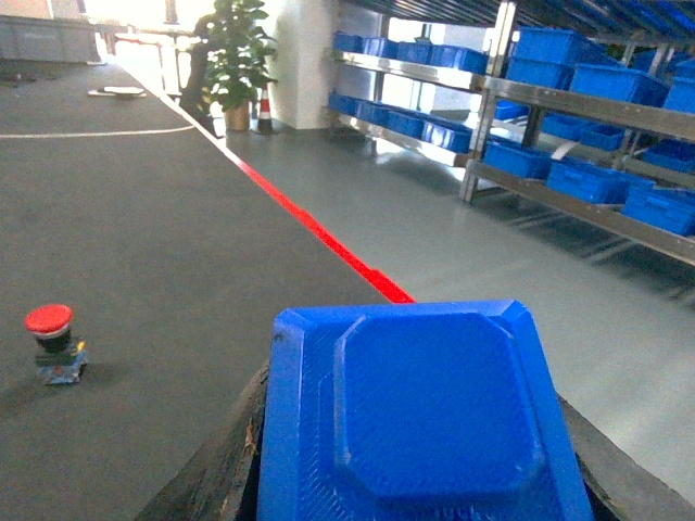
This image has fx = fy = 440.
Of point (277, 345) and point (29, 437), the lower depth value goes to point (277, 345).
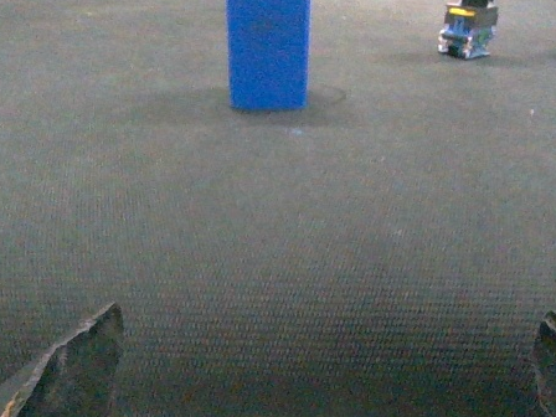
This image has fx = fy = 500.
Of point (109, 206) and point (380, 289), the lower depth value goes to point (380, 289).
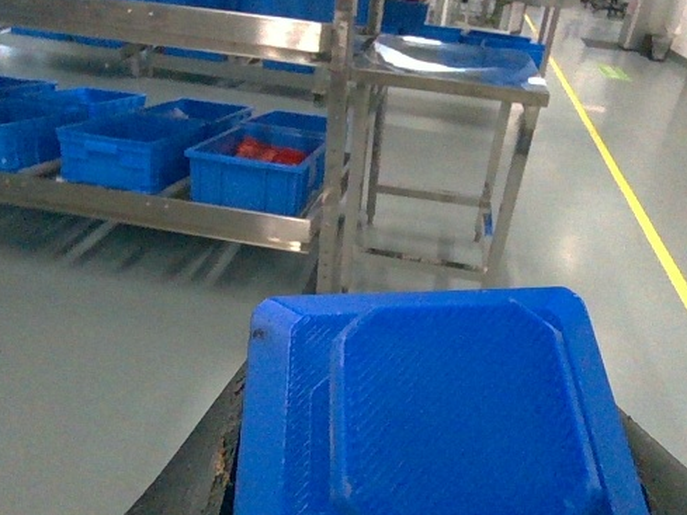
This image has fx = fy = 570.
Of point (396, 486) and the plain blue bin located at (129, 150), the lower depth value goes to point (396, 486).
